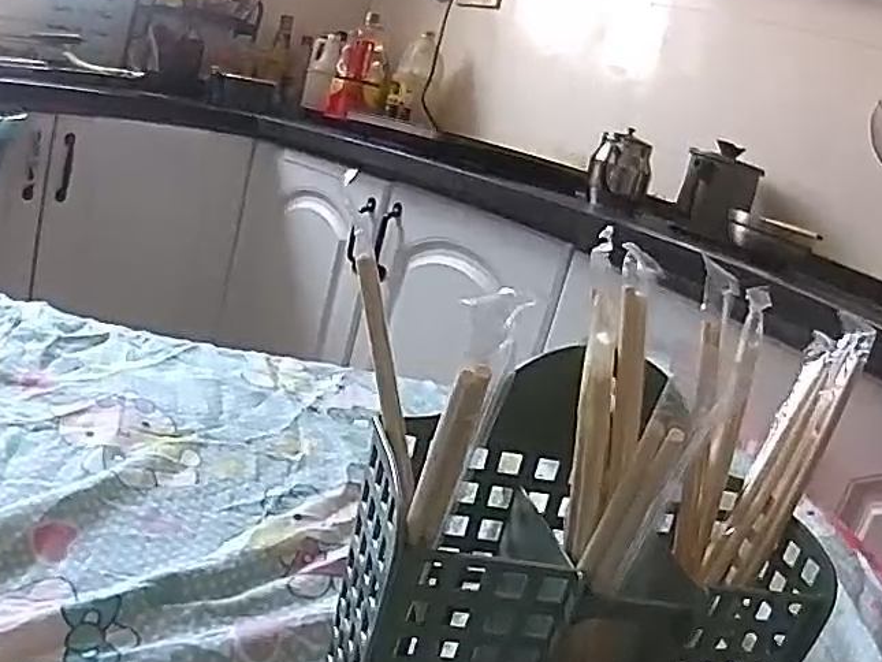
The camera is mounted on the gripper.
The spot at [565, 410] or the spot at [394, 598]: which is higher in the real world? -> The spot at [565, 410]
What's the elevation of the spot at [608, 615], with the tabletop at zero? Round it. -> 9 cm
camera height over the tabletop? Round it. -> 23 cm
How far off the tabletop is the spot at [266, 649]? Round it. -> 0 cm
